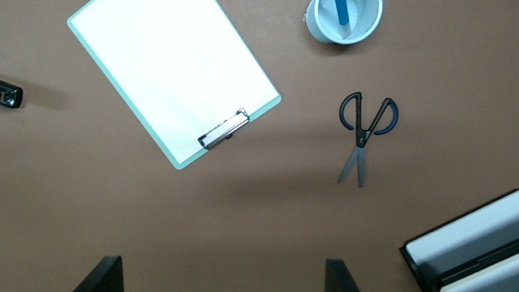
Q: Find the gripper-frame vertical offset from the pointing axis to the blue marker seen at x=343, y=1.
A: Up by 0.216 m
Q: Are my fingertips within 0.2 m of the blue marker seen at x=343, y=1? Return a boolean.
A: False
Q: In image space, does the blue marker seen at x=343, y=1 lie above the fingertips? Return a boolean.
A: True
